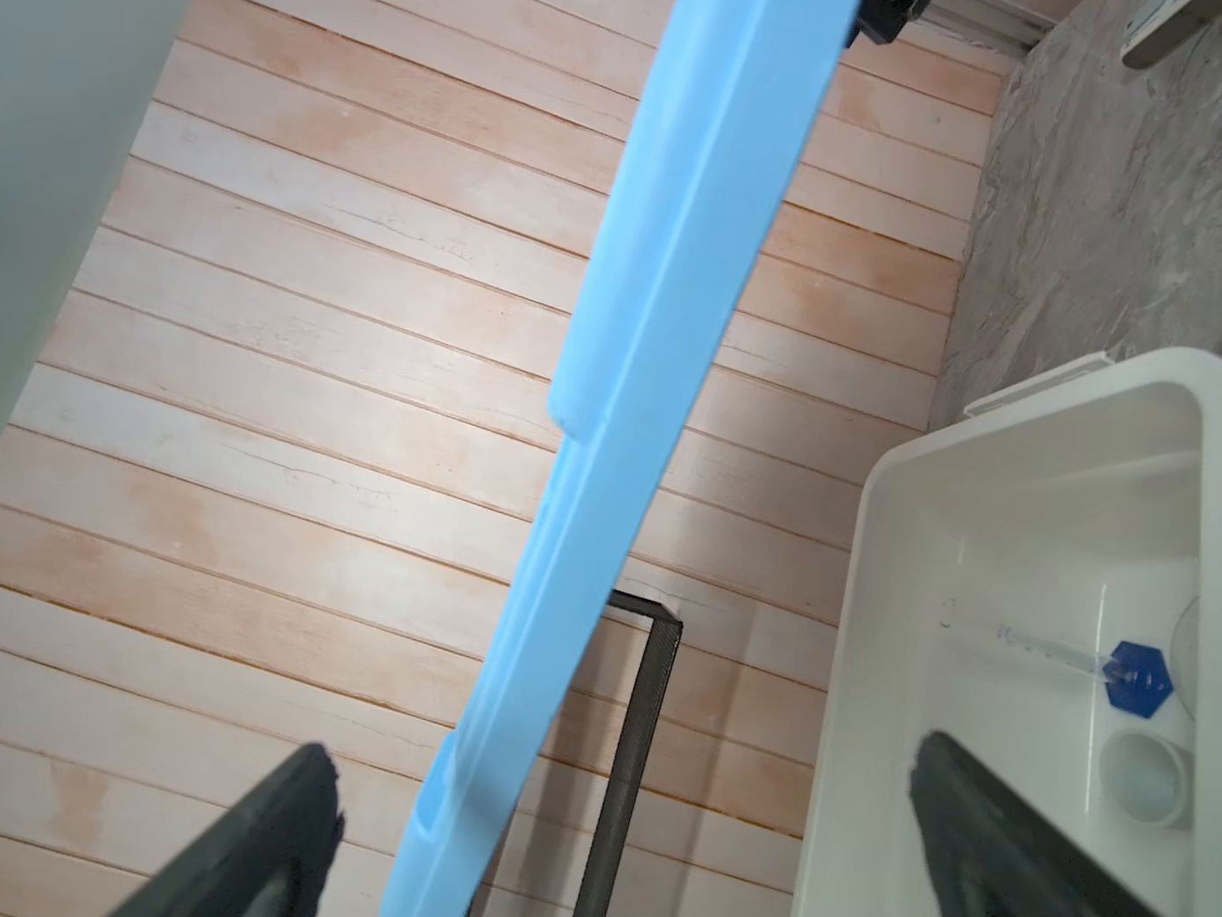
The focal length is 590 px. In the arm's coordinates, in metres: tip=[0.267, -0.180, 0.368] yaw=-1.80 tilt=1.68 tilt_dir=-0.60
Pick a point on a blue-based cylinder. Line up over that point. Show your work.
Blue-based cylinder: pixel (1136, 678)
Where the gripper would land: right of the image
Gap right in the image ≈ -0.009 m
Gap up in the image ≈ 0.253 m
Image right, in the arm's axes = (cos(yaw), sin(yaw)) = (cos(-1.80), sin(-1.80)) = (-0.227, -0.974)
Image up, in the arm's axes = (-sin(yaw), cos(yaw)) = (0.974, -0.227)
Move = gap right × image right + gap up × image up = -0.009 × (-0.227, -0.974) + 0.253 × (0.974, -0.227) = (0.248, -0.049) m
New position = tip + move = (0.267, -0.180) + (0.248, -0.049) = (0.515, -0.229) m
Distance to move = √(0.248² + (-0.049)²) = 0.253 m
Already lined up (within 0.02 m)? 0.253 ≥ 0.02, so no
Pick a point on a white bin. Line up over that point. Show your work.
White bin: pixel (872, 529)
Where the gripper would land: right of the image
Gap right in the image ≈ 0.020 m (as if seen from straight overhead; perspective puts the point's pixel left of the landing spot)
Gap up in the image ≈ 0.308 m
Image right, in the arm's axes = (cos(yaw), sin(yaw)) = (cos(-1.80), sin(-1.80)) = (-0.227, -0.974)
Image up, in the arm's axes = (-sin(yaw), cos(yaw)) = (0.974, -0.227)
Move = gap right × image right + gap up × image up = 0.020 × (-0.227, -0.974) + 0.308 × (0.974, -0.227) = (0.295, -0.089) m
New position = tip + move = (0.267, -0.180) + (0.295, -0.089) = (0.562, -0.269) m
Distance to move = √(0.295² + (-0.089)²) = 0.308 m
Already lined up (within 0.02 m)? 0.308 ≥ 0.02, so no
